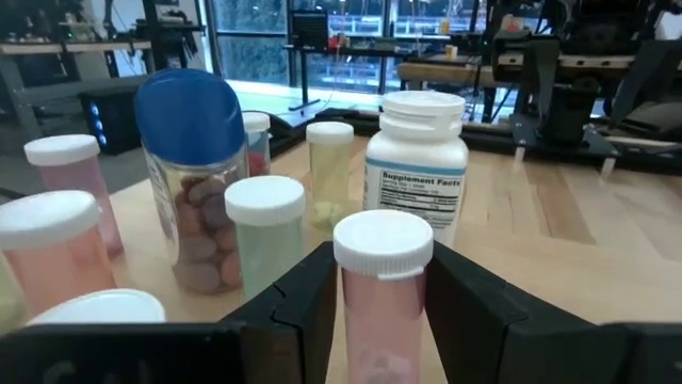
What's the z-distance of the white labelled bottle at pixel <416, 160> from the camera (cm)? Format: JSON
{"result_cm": 15.9}

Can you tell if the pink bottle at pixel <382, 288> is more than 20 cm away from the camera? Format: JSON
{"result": false}

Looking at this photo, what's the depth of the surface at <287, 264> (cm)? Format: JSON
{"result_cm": 12.5}

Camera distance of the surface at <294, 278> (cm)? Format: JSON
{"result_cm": 7.8}

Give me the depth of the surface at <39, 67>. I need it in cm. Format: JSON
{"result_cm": 240.2}

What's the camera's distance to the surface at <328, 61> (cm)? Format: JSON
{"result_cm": 374.3}

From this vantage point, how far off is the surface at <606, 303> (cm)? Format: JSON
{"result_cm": 15.9}

